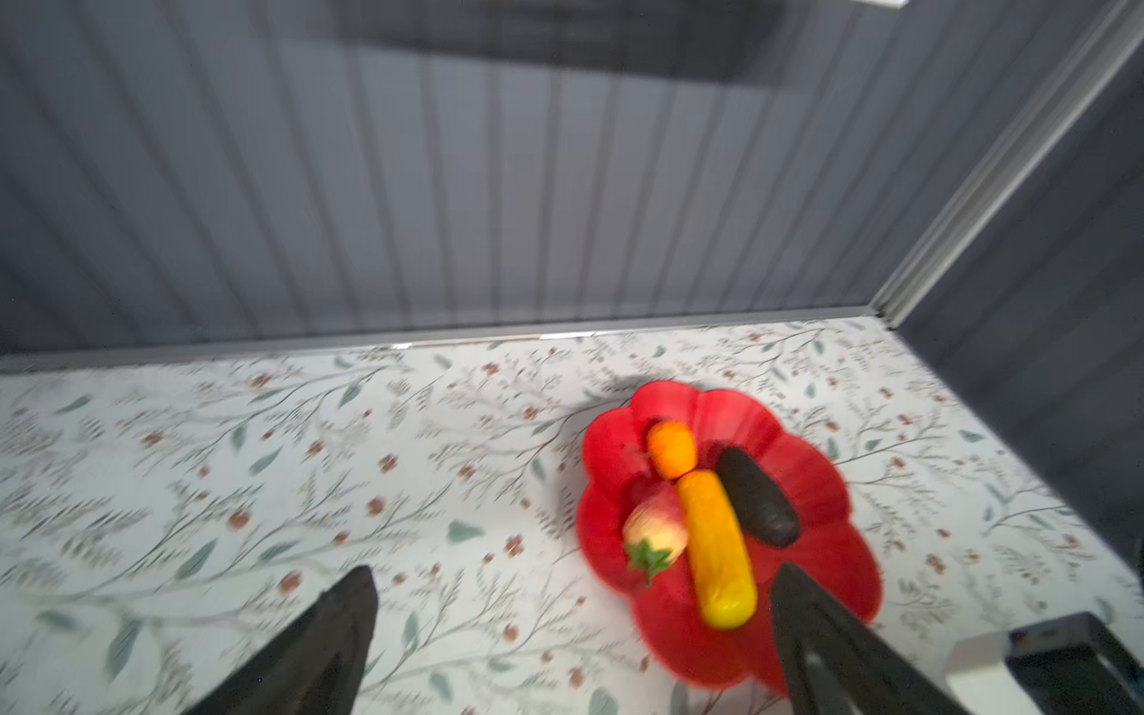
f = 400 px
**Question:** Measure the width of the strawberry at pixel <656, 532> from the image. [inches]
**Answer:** 2.4 inches.

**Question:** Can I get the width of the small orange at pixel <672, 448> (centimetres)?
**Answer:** 4.3 centimetres.

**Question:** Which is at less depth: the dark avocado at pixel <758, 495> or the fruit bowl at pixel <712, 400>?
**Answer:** The dark avocado.

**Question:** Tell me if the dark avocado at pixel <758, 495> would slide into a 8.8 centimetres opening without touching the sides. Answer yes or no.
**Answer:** Yes.

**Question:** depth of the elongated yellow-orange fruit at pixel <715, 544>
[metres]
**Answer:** 0.324 metres.

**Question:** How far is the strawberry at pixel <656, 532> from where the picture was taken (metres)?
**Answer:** 0.315 metres.

